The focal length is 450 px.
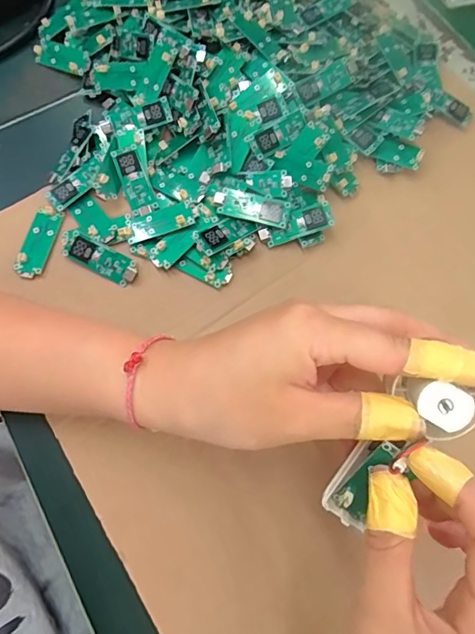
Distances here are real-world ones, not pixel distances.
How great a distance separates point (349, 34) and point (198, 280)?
235mm

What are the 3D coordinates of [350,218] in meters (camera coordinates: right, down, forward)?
(0.082, -0.072, 0.311)

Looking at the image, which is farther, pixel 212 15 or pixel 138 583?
pixel 212 15

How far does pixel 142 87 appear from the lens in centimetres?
32.3

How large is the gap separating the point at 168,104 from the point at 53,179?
0.323ft

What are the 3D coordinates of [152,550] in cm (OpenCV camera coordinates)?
(-4.5, 12.4, 25.9)

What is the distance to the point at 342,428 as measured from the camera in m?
0.184

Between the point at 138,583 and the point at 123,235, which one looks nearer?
the point at 138,583

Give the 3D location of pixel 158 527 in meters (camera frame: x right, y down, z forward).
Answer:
(-0.043, 0.114, 0.262)

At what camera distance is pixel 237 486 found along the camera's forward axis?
265mm

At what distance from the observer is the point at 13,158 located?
0.342m

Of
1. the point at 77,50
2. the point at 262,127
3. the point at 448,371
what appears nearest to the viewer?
the point at 448,371

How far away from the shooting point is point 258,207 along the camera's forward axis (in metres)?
0.297

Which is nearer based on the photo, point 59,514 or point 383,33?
point 59,514

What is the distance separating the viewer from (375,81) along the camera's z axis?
0.318 meters

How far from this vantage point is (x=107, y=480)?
0.888 ft

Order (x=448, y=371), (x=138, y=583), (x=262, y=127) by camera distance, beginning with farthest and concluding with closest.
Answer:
(x=262, y=127) → (x=138, y=583) → (x=448, y=371)

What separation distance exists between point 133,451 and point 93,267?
12.0 cm

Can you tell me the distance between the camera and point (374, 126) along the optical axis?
31.3 cm

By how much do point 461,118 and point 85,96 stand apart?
0.294m

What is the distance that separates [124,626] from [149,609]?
0.064 feet

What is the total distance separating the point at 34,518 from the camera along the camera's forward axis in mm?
343
